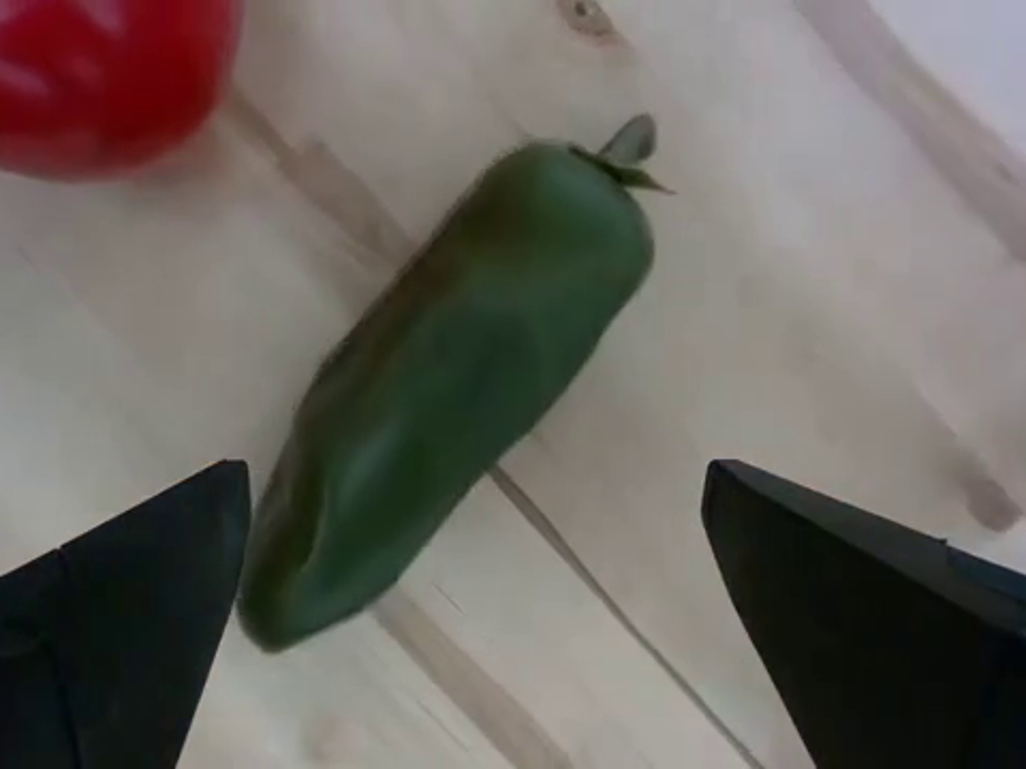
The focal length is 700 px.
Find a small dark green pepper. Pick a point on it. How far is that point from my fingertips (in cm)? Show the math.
Where the fingertips would meet: at (494, 499), depth ≈ 10.9 cm
Small dark green pepper: at (443, 385), depth ≈ 12.5 cm
Ahead = object depth - fingertip depth = 12.5 - 10.9 = 1.6 cm
Right of the fingertips ≈ -0.8 cm
Down from the fingertips ≈ -1.8 cm
Distance = √(ahead² + right² + down²) = √(1.6² + (-0.8)² + (-1.8)²) = 2.5 cm
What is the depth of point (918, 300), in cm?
15.6
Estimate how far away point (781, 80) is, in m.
0.152
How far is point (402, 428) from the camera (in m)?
0.126
